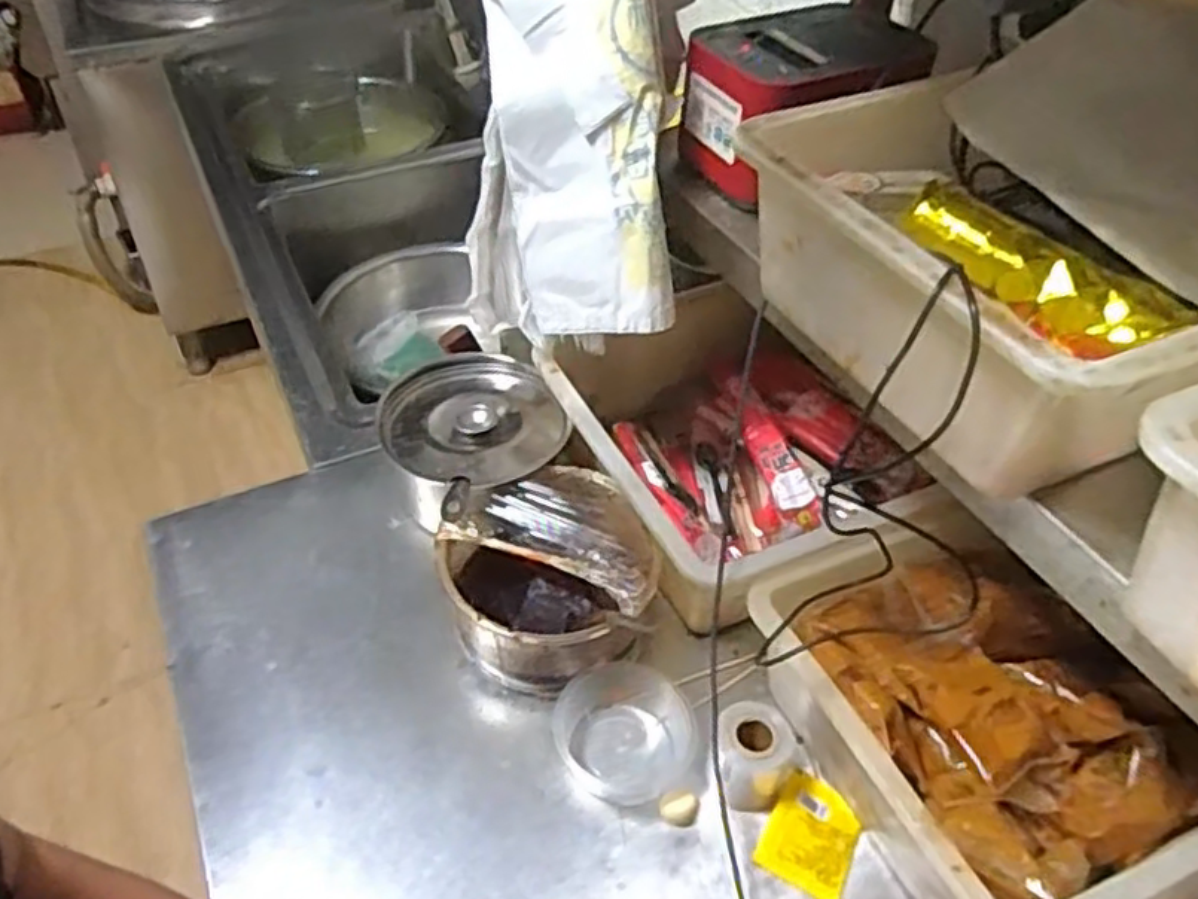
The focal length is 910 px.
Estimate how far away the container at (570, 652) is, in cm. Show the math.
Edge pixels: (454, 631), (645, 532)
Real span ≈ 17.9 cm
Span in the image = √((645 - 454)² + (631 - 532)²) = 215 px
Depth = focal length × real span / span in the image = 910 × 17.9 / 215 = 75.8 cm
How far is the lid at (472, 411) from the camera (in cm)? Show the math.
Edge pixels: (376, 419), (568, 419)
Real span ≈ 17.9 cm
Span in the image = 568 - 376 = 192 px
Depth = focal length × real span / span in the image = 910 × 17.9 / 192 = 84.8 cm
